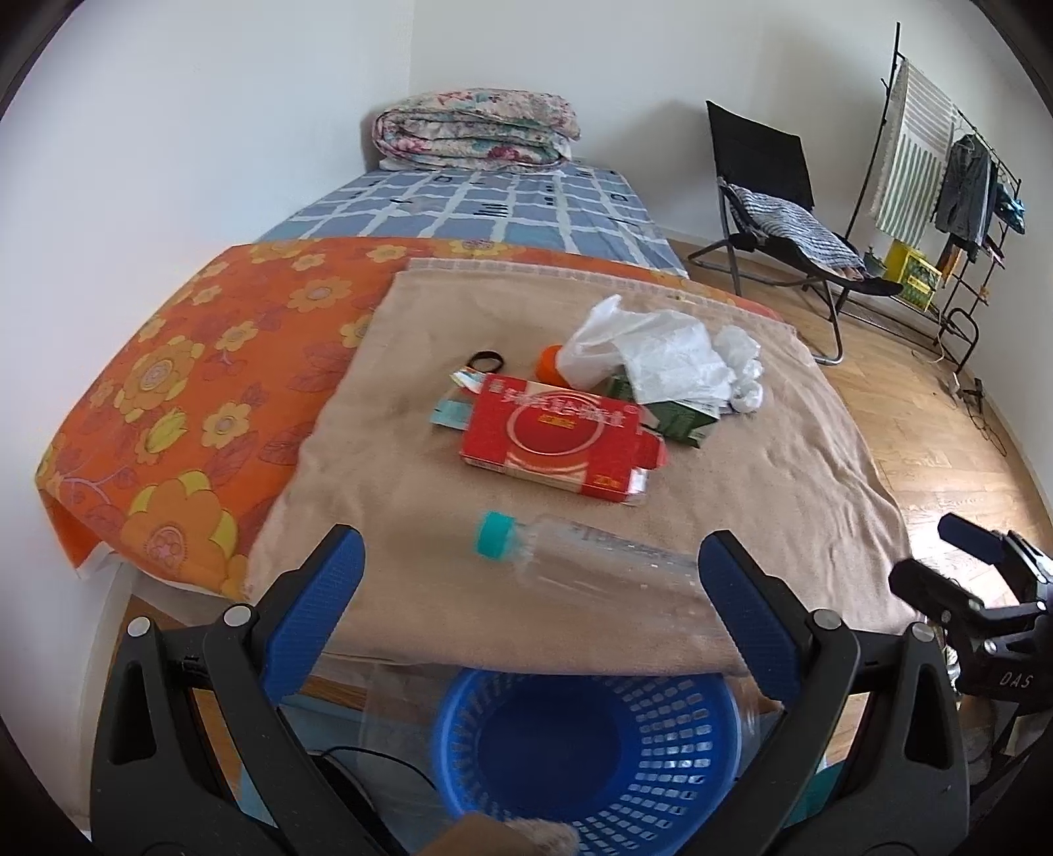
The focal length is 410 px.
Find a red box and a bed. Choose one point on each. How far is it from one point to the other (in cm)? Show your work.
Red box: pixel (560, 442), depth ~ 31.3 cm
Bed: pixel (198, 369), depth ~ 39.1 cm
Offset across the image ~ 45.4 cm
Depth offset = 39.1 - 31.3 = 7.8 cm
Straight-line distance = sqrt(offset across the image**2 + depth offset**2) = sqrt(45.4**2 + 7.8**2) = 46.1 cm
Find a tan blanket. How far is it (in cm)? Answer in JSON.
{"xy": [757, 501], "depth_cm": 33.4}
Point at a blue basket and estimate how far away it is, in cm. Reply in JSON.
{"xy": [593, 745], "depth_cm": 39.9}
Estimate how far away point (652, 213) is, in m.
1.73
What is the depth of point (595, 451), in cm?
31.0
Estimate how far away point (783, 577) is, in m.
0.28
